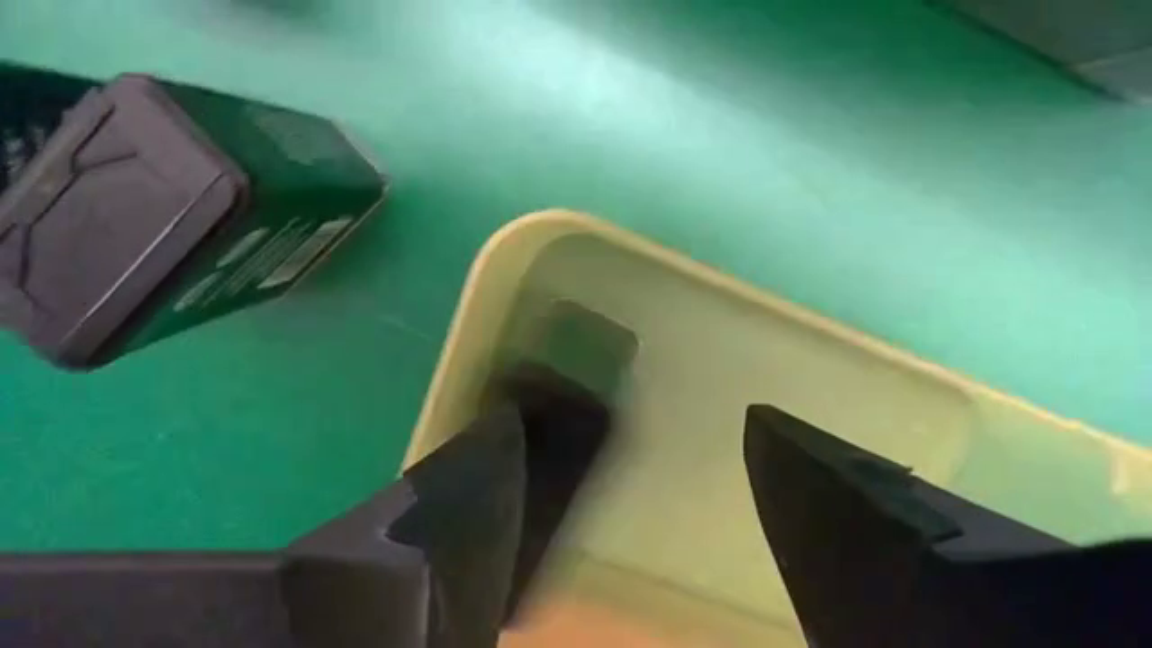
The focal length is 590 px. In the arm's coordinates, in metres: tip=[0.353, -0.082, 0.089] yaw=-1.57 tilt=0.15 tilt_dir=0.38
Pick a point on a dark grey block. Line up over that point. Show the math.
Dark grey block: at (575, 368)
Spot straight below the gripper: (630, 321)
Error right in the picture ~ -0.019 m
Error up in the picture ~ -0.016 m
Picture right, in the arm's axes = (cos(yaw), sin(yaw)) = (cos(-1.57), sin(-1.57)) = (0.001, -1.000)
Picture up, in the arm's axes = (-sin(yaw), cos(yaw)) = (1.000, 0.001)
Move = error right * picture right + error up * picture up = -0.019 * (0.001, -1.000) + (-0.016) * (1.000, 0.001) = (-0.016, 0.019) m
Target = tip + move = (0.353, -0.082) + (-0.016, 0.019) = (0.337, -0.063) m
Distance to move = sqrt((-0.016)**2 + 0.019**2) = 0.025 m
Lined up to begin with (within 0.02 m)? 0.025 >= 0.02, so no
